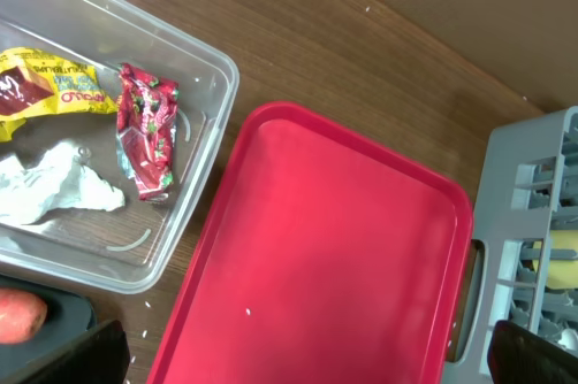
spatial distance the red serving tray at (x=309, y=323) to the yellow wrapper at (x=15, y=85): 12.5 inches
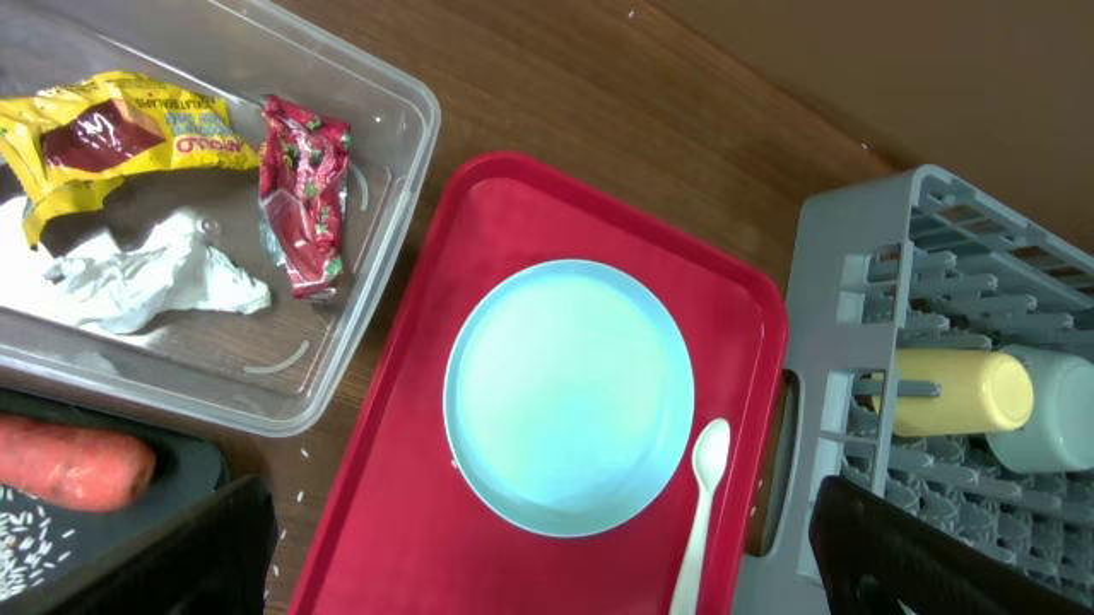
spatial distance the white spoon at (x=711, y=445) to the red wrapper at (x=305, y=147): 13.8 inches
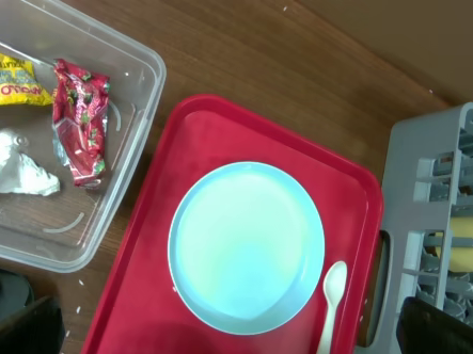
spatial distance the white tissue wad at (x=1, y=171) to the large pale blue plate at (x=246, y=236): 9.7 inches
